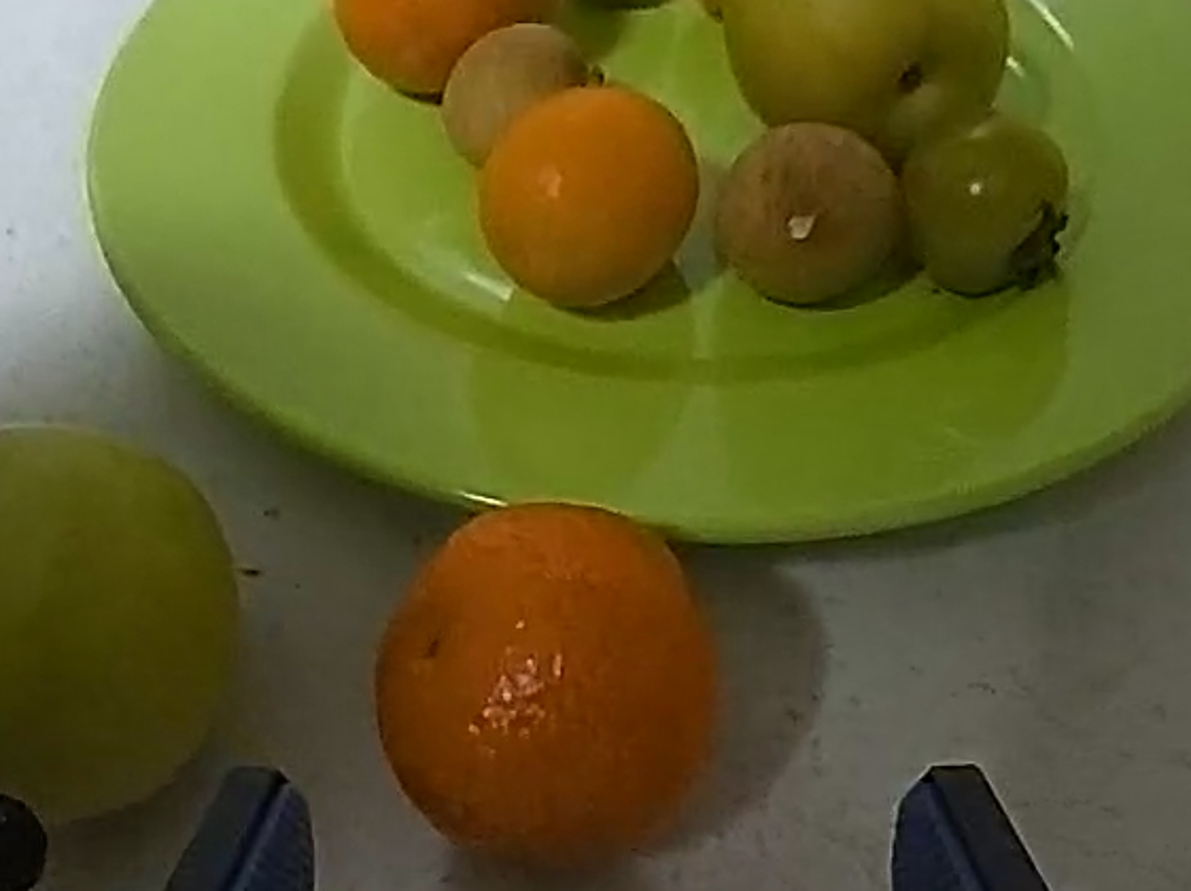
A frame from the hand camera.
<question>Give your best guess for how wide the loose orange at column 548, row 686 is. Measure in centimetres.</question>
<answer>~3.8 centimetres.</answer>
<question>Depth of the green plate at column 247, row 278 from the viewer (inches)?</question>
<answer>~8.0 inches.</answer>
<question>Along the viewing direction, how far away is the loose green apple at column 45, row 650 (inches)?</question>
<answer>~5.2 inches.</answer>
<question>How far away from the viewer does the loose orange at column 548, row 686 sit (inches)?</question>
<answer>~5.3 inches.</answer>
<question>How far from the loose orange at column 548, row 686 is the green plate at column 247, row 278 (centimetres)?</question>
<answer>~9.9 centimetres.</answer>
